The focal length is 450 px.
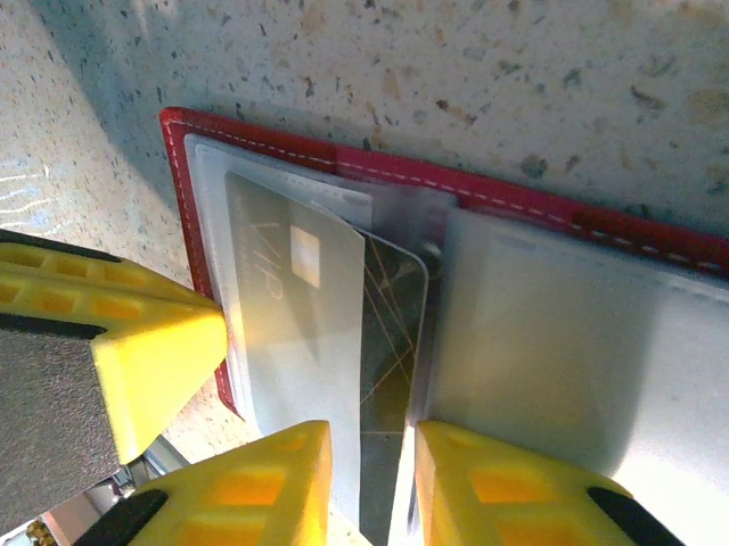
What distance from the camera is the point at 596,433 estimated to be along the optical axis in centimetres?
6.8

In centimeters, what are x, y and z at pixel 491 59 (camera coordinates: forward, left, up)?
(6.2, -1.8, 3.1)

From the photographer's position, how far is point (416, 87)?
2.80 inches

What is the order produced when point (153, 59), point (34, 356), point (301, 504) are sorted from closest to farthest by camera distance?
1. point (301, 504)
2. point (34, 356)
3. point (153, 59)

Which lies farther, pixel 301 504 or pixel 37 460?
pixel 37 460

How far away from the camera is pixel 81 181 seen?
18.4 centimetres

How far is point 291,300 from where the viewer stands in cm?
10.3

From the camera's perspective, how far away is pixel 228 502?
0.070 metres

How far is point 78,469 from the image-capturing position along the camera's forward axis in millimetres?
99

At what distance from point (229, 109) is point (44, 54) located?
0.110m

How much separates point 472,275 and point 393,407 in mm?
37

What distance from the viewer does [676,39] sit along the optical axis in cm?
4.9

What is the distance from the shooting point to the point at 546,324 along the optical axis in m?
0.066

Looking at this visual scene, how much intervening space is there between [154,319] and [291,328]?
3.3cm

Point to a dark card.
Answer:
(392,329)

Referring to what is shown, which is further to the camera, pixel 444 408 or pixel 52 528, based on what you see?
pixel 52 528

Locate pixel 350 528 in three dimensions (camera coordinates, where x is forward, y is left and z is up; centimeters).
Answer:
(14.3, 0.5, -8.1)
